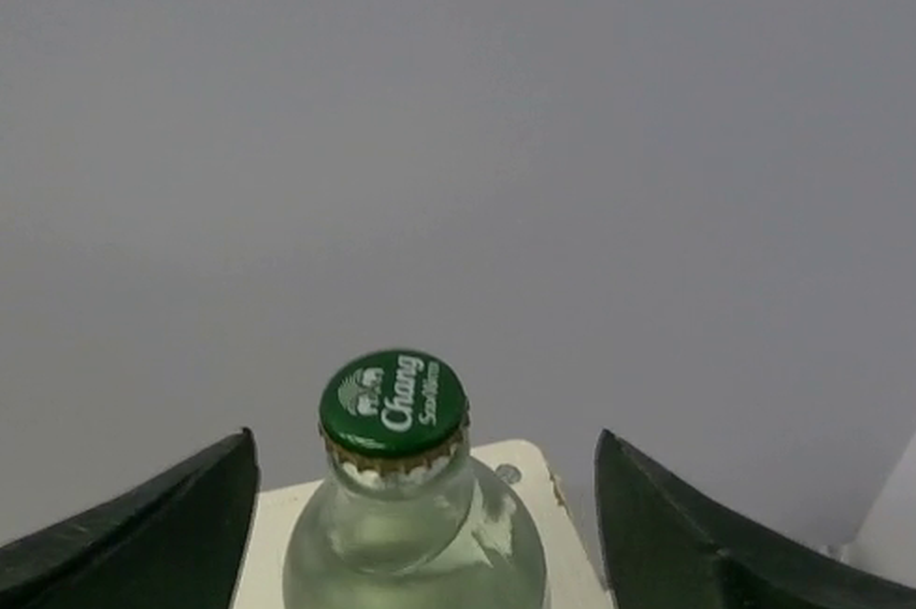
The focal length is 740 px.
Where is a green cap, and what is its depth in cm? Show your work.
Location: (393, 404)
Edges: (320, 405), (466, 405)
Apparent span = 466 - 320 = 146 px
Physical span ≈ 2.6 cm
Depth = focal length × physical span / apparent span = 740 × 2.6 / 146 = 13.2 cm
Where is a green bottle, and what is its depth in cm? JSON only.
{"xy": [415, 561], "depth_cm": 14.6}
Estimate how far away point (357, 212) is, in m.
0.380
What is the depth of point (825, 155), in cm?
40.6
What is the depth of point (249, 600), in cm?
28.6
